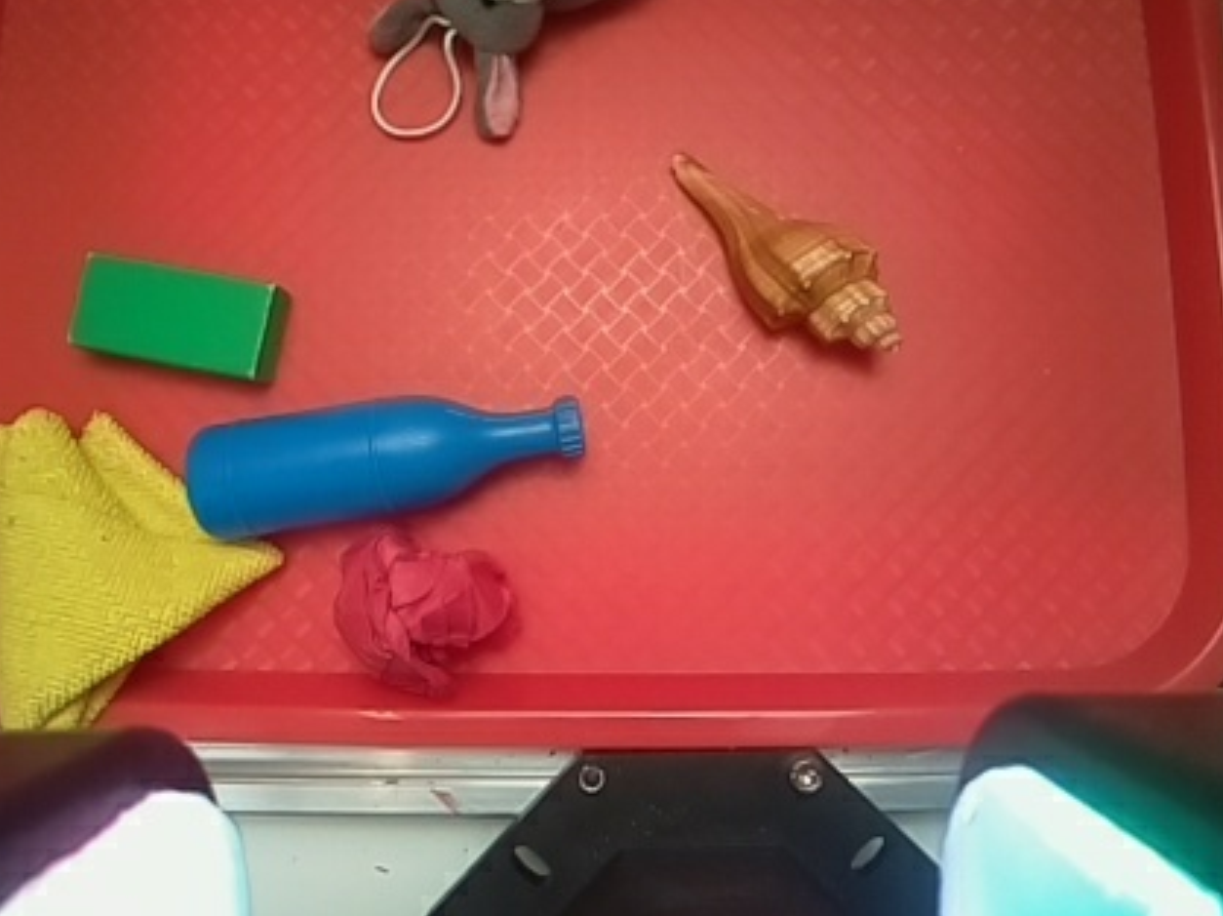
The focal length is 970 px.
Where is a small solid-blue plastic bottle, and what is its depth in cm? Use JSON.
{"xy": [370, 460], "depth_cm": 29.2}
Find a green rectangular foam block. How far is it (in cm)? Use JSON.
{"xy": [179, 320], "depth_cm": 31.3}
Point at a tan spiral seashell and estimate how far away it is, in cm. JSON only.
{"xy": [791, 264], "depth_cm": 30.0}
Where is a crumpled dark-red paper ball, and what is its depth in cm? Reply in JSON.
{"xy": [425, 610], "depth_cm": 27.9}
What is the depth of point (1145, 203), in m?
0.32
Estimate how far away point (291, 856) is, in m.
0.32
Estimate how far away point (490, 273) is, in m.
0.32
